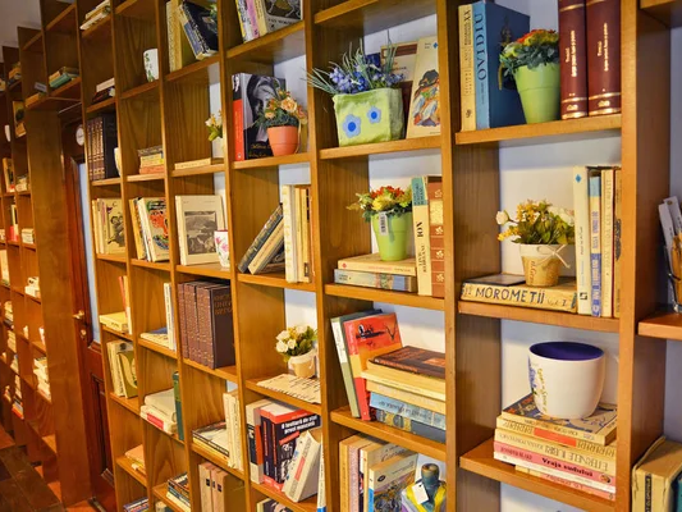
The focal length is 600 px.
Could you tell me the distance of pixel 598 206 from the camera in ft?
3.47

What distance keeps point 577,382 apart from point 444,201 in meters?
0.44

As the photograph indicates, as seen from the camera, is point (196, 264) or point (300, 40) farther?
point (196, 264)

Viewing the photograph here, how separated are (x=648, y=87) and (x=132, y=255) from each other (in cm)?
207

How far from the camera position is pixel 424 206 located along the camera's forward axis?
4.41 feet

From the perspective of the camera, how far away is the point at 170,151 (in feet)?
7.11

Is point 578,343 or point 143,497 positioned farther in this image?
point 143,497

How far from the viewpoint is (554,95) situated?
112 cm

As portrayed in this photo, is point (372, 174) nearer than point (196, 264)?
Yes

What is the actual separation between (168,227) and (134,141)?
501 mm

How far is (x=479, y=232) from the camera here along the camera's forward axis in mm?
1341

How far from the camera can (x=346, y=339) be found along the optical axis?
1.57 metres

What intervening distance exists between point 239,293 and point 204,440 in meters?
0.66

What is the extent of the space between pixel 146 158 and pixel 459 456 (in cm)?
170

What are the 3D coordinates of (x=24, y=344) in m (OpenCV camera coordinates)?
(-2.26, 0.64, 4.27)

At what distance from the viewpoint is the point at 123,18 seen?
2347 millimetres

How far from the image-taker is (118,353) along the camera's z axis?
281cm

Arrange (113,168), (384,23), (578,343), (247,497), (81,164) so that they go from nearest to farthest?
(578,343) < (384,23) < (247,497) < (113,168) < (81,164)

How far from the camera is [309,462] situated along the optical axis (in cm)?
175

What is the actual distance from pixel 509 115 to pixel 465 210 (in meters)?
0.22

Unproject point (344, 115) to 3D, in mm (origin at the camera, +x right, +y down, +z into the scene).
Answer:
(10, -345, 1466)

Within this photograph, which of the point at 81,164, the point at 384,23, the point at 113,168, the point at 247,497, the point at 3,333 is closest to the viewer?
the point at 384,23

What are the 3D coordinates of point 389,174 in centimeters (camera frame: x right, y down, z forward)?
(14, -23, 166)
